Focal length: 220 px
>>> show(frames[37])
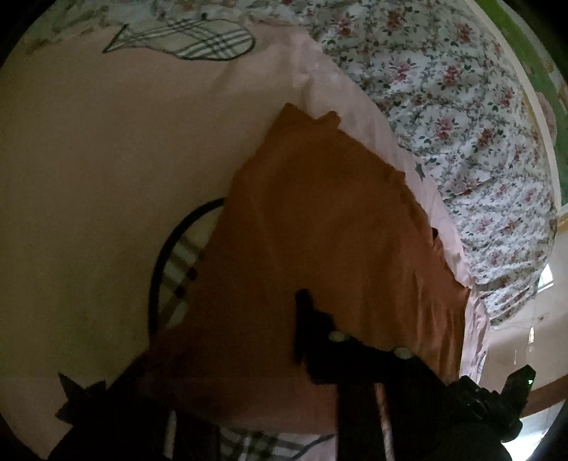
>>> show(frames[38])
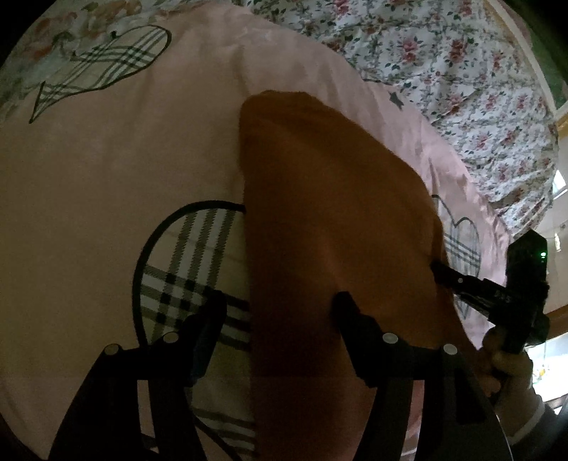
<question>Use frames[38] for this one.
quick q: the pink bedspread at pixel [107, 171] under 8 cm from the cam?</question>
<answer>no</answer>
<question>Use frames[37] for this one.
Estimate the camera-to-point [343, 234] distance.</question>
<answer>Its depth is about 17.0 cm.</answer>
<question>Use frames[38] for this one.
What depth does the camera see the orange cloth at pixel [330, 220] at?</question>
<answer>Roughly 14.1 cm from the viewpoint.</answer>
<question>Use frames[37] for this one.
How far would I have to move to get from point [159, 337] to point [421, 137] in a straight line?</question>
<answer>The distance is about 49.2 cm.</answer>
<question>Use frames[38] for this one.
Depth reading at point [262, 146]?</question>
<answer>Point [262, 146] sits about 15.0 cm away.</answer>
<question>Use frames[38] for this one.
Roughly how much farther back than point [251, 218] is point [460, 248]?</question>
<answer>Something like 14.7 cm.</answer>
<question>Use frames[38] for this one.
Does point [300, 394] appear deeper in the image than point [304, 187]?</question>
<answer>no</answer>
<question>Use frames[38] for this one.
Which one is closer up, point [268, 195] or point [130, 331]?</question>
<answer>It's point [130, 331].</answer>
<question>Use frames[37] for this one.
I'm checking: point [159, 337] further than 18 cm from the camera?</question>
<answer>no</answer>
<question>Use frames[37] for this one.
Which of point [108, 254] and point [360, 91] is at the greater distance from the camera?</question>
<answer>My answer is point [360, 91].</answer>
